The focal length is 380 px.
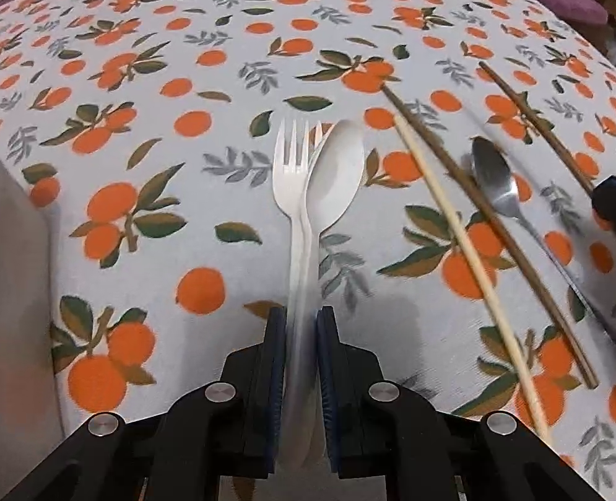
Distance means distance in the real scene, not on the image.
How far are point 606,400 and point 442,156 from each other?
155 millimetres

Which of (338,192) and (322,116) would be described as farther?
(322,116)

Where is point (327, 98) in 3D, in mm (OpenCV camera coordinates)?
(12, -90, 215)

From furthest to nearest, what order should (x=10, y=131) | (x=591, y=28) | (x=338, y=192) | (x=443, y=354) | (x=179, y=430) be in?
(x=591, y=28)
(x=10, y=131)
(x=338, y=192)
(x=443, y=354)
(x=179, y=430)

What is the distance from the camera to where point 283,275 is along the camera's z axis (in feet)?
0.52

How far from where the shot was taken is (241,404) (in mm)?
79

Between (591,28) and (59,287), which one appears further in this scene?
(591,28)

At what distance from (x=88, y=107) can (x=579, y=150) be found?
1.105 ft

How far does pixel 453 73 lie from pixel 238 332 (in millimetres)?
227

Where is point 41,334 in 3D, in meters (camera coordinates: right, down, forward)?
(-0.110, 0.037, 0.127)

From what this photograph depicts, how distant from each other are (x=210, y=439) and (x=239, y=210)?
0.12 metres

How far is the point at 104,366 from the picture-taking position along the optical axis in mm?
133

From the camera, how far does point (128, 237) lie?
163 mm

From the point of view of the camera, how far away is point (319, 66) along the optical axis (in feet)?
0.76

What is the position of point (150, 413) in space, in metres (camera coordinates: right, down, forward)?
(-0.059, 0.063, 0.126)

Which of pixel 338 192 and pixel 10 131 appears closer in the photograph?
pixel 338 192

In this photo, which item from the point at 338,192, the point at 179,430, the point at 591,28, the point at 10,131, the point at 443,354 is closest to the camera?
the point at 179,430

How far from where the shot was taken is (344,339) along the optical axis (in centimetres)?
14.5

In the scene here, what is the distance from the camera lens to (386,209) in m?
0.18

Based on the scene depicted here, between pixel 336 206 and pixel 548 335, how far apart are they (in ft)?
0.38

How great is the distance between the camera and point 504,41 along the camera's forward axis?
27.7cm

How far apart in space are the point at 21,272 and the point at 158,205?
74 mm

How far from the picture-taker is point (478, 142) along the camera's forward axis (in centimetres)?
17.8
